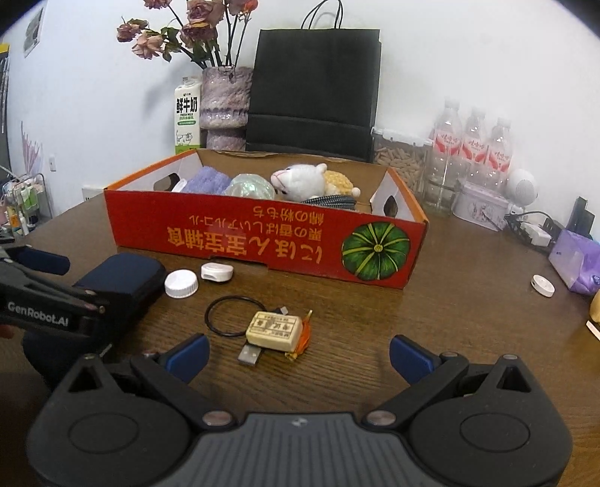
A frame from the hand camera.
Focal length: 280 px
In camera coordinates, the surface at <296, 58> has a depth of 426mm.
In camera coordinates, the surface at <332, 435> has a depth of 51mm.
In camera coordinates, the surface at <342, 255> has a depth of 240mm.
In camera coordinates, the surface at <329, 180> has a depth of 364mm.
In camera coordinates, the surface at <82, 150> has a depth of 876mm.
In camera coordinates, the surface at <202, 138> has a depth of 603mm.
